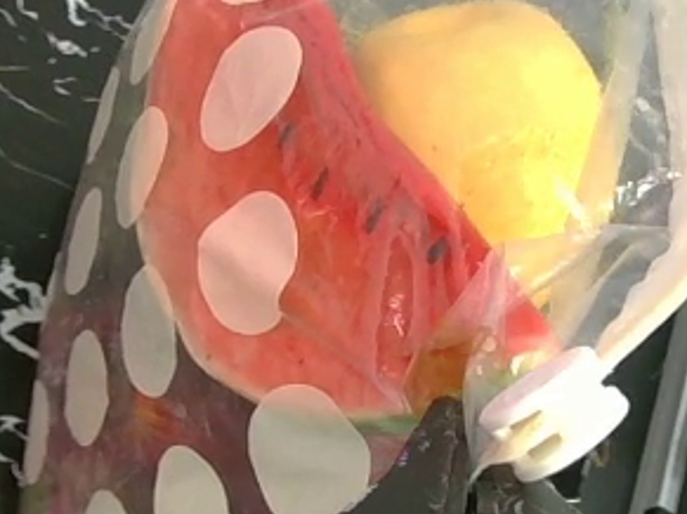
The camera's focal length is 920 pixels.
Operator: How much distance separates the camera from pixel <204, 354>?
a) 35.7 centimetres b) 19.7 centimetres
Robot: b) 19.7 centimetres
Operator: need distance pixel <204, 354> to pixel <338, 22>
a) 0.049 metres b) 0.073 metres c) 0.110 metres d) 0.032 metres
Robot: b) 0.073 metres
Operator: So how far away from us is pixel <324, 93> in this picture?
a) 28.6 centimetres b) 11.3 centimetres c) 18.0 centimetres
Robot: c) 18.0 centimetres
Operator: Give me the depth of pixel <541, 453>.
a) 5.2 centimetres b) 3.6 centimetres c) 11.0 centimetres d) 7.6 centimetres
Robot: c) 11.0 centimetres
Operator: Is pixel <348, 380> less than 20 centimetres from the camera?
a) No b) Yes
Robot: b) Yes
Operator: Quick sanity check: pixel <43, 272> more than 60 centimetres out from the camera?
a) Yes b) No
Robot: b) No
